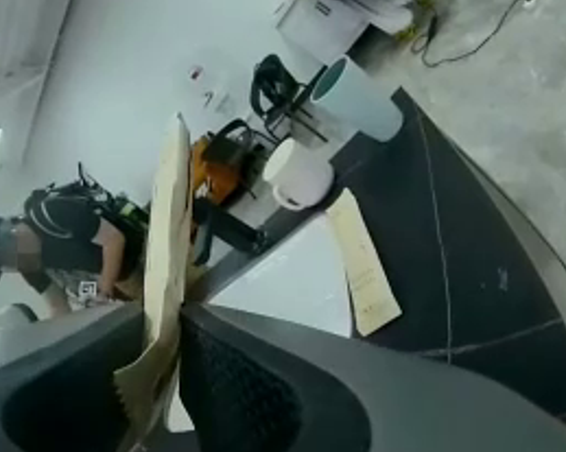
As for the spot at 171,77 and the spot at 33,383, the farther away is the spot at 171,77.
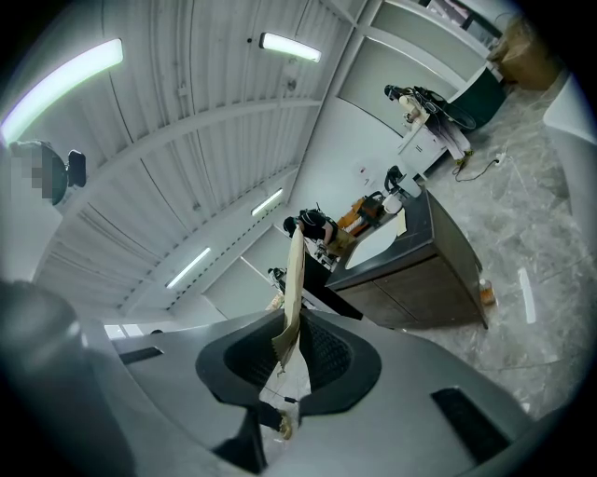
As for the spot at 193,314 and the spot at 186,157, the farther away is the spot at 193,314.
